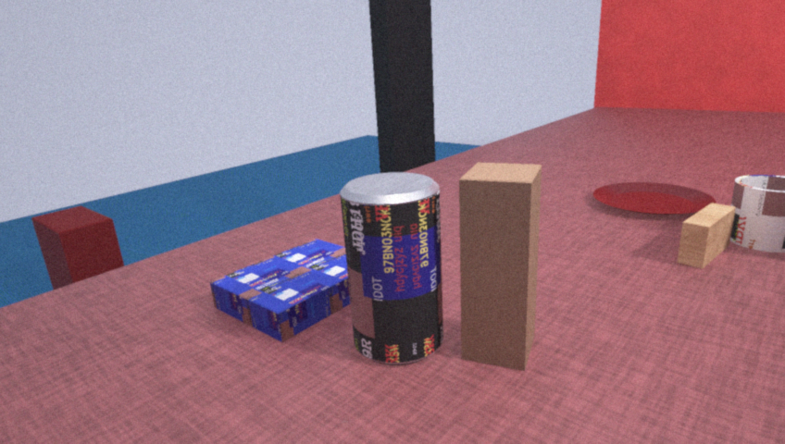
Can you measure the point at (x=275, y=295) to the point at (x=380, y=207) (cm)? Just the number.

14.4

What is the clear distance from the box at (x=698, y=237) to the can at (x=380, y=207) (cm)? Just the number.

25.2

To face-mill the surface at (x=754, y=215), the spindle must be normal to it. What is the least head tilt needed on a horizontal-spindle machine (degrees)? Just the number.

1

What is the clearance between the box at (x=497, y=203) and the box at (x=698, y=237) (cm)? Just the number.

19.8

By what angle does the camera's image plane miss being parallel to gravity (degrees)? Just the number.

19

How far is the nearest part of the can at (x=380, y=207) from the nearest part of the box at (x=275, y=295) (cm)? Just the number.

3.8

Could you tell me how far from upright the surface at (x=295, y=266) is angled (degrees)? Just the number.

90

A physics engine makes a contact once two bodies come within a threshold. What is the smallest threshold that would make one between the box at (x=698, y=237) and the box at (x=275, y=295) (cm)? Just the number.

27.4

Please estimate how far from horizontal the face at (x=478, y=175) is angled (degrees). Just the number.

1

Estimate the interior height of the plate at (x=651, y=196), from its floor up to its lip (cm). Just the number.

0.7

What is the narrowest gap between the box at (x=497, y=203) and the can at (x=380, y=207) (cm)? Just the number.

1.7

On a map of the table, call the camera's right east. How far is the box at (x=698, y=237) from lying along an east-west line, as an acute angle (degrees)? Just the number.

42

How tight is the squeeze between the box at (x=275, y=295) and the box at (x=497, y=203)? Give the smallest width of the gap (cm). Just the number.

10.7

